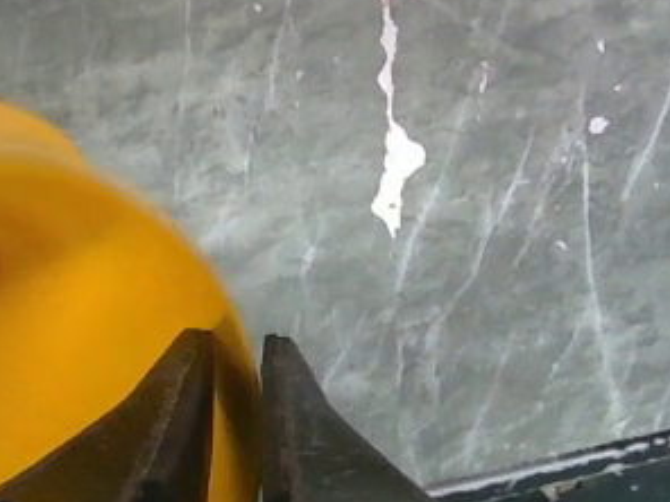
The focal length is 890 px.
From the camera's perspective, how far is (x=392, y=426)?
0.333 metres

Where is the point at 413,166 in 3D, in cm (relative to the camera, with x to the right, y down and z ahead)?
(2.7, -2.9, 31.0)

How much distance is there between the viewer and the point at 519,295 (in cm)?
33.9

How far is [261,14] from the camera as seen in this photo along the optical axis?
10.91 inches

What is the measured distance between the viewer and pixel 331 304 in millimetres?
312

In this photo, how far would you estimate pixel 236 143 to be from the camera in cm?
28.5

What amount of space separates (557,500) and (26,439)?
254 mm

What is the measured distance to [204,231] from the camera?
28.8 cm

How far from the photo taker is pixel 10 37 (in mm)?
252

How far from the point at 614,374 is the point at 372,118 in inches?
6.01

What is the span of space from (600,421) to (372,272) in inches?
4.99

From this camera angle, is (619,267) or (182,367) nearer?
(182,367)

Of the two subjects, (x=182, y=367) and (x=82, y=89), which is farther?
(x=82, y=89)

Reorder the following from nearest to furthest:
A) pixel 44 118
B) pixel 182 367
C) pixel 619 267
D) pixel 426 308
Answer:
pixel 182 367, pixel 44 118, pixel 426 308, pixel 619 267

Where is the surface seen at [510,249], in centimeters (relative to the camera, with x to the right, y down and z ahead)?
(6.4, -0.1, 33.3)

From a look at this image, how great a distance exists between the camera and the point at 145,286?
189 millimetres

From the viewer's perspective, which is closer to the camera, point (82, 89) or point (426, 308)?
point (82, 89)

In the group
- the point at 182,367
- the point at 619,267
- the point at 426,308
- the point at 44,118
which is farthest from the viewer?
the point at 619,267

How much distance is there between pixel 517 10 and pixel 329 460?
0.823 ft

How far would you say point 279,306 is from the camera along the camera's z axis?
0.305m

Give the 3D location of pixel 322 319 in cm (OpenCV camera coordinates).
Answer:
(-0.5, 2.4, 31.2)

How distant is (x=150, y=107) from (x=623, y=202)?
7.26 inches

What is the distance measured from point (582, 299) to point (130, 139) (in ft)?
0.609
